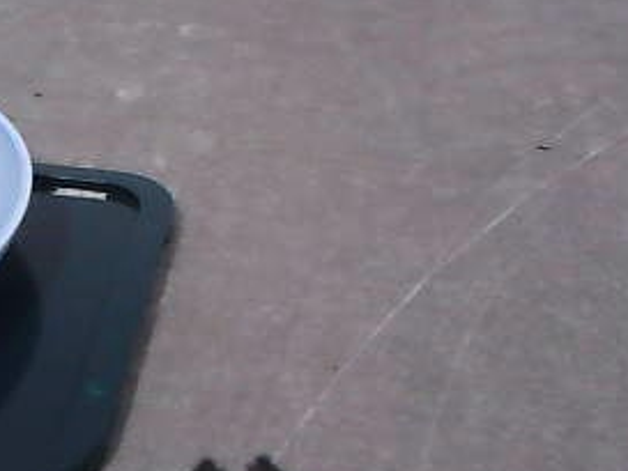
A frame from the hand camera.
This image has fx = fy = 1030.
So how far away from us is the spot at pixel (325, 184) in this picture?
16.6 inches.
From the camera's viewpoint, is the spot at pixel (504, 1) closer in than the flat black tray @ (40, 382)?
No.
Next, the distance between the spot at pixel (325, 184) and the flat black tray @ (40, 382).
6.4 inches.
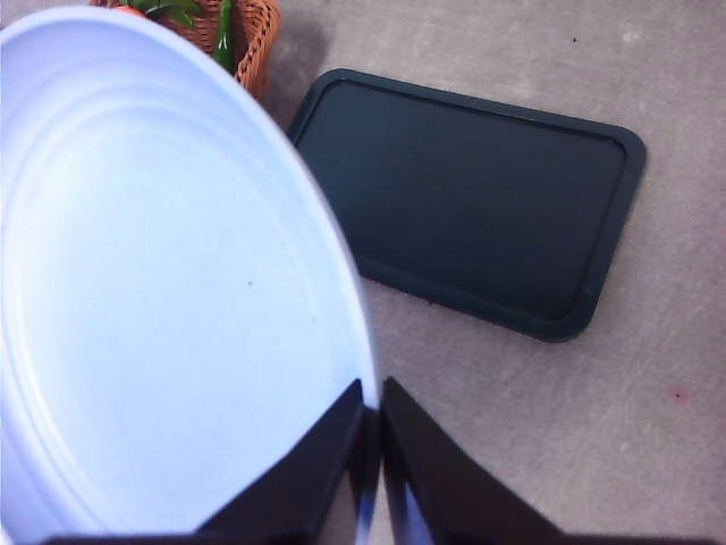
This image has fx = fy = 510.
So how far away from us is the light-blue plate @ (159, 284) in this picture?
6.4 inches.
From the camera's viewpoint, is the spot at pixel (516, 109) closer in than the spot at pixel (258, 335)?
No.
Next, the distance between the spot at pixel (258, 335) and the spot at pixel (340, 368).
1.1 inches.
